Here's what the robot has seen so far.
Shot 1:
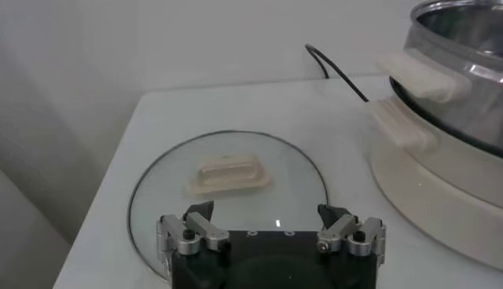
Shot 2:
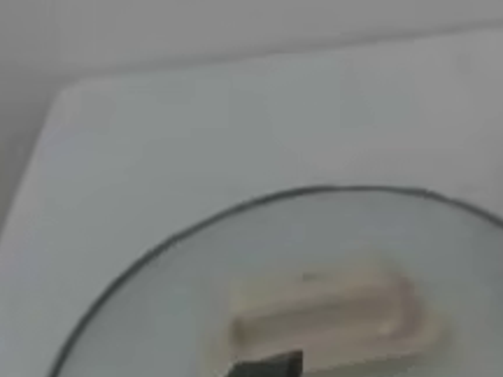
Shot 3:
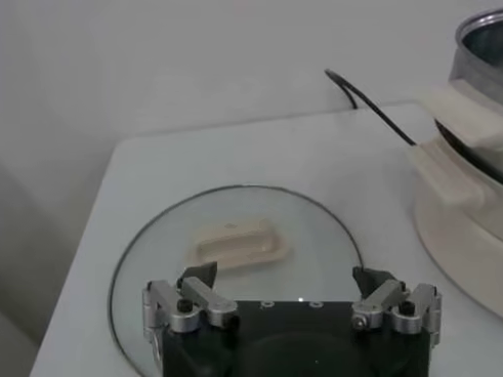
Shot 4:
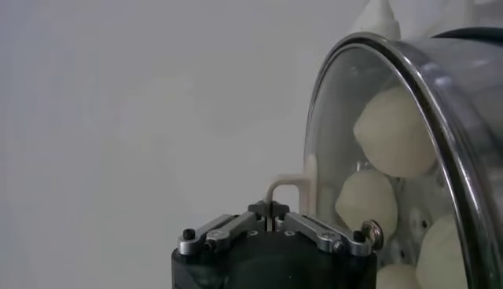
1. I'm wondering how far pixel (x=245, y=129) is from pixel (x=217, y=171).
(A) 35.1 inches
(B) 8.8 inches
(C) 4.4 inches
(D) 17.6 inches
(C)
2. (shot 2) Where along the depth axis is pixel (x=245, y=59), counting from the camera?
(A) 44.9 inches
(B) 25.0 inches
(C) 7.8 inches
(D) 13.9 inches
(B)
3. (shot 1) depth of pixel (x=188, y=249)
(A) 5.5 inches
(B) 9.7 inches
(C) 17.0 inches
(A)
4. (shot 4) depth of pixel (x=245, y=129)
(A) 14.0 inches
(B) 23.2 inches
(B)
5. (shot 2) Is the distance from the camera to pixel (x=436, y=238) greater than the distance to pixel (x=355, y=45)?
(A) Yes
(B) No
(B)
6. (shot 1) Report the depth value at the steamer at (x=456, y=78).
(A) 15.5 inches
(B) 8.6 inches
(B)
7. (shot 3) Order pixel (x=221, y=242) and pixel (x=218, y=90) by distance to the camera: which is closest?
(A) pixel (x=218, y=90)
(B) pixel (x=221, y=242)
(B)
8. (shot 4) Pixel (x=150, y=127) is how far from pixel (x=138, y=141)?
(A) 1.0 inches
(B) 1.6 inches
(B)
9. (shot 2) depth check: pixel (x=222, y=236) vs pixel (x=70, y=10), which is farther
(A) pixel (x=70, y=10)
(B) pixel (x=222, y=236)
(A)
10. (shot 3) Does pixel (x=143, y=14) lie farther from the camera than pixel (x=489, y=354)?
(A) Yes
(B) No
(A)
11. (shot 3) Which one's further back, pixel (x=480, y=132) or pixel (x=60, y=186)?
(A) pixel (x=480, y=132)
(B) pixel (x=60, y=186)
(B)
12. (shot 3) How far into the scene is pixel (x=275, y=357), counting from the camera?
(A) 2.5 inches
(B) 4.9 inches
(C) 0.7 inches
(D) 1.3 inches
(B)
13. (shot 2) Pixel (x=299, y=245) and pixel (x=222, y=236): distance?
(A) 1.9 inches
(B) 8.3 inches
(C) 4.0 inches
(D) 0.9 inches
(A)
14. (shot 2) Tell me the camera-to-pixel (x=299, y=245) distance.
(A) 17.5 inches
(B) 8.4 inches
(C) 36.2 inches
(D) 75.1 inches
(A)
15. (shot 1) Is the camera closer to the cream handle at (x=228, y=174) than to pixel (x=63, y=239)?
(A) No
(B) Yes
(B)
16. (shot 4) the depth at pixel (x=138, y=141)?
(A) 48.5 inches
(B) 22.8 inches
(B)
